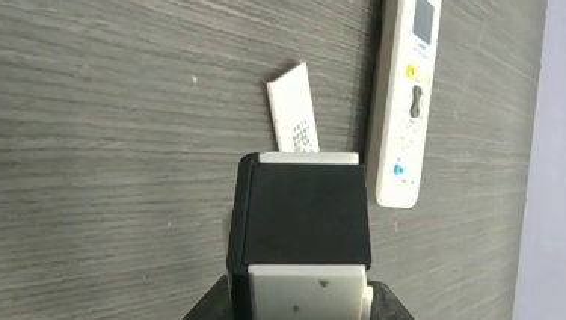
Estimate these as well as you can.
**How far is the spot at pixel (433, 8) from where the picture was taken? Answer in a sentence.**
From the lens, the spot at pixel (433, 8) is about 0.376m away.

**what is distance between the black block located at (301, 210) and the spot at pixel (260, 292)
Answer in a sentence.**
The Euclidean distance from the black block located at (301, 210) to the spot at pixel (260, 292) measures 0.016m.

**What's the camera depth reading for the black block located at (301, 210)? Answer in a sentence.**
The camera depth at the black block located at (301, 210) is 0.116m.

**Are the camera and the spot at pixel (36, 56) separated by more than 0.4m?**
No.

**How far off is the spot at pixel (240, 5) from the spot at pixel (376, 240)? Answer in a sentence.**
The spot at pixel (376, 240) and the spot at pixel (240, 5) sit about 0.183m from each other.

**Find the depth of the spot at pixel (260, 292). Answer in a sentence.**
The estimated depth of the spot at pixel (260, 292) from the camera is 0.110m.

**camera to the spot at pixel (468, 113) distance pls
Answer in a sentence.**
The spot at pixel (468, 113) is at a depth of 0.523m.

